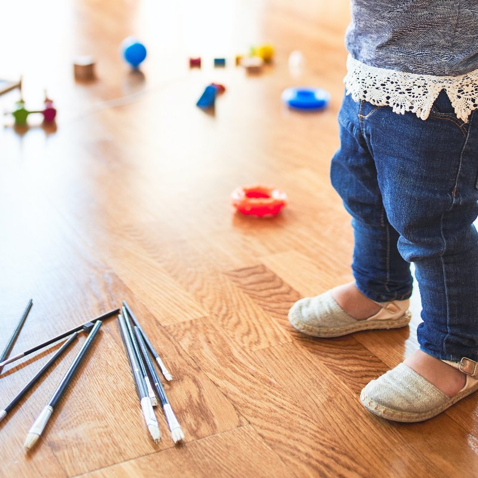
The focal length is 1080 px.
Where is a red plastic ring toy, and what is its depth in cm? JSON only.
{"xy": [259, 200], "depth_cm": 160.8}
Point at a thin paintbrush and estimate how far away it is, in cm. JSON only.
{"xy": [139, 382], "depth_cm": 120.0}
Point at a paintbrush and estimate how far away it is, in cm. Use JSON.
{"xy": [59, 392], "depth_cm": 117.8}
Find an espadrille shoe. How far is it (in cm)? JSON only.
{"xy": [339, 319], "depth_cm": 130.8}
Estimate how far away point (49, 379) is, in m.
1.211
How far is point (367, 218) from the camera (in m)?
1.255
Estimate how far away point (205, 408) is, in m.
1.185
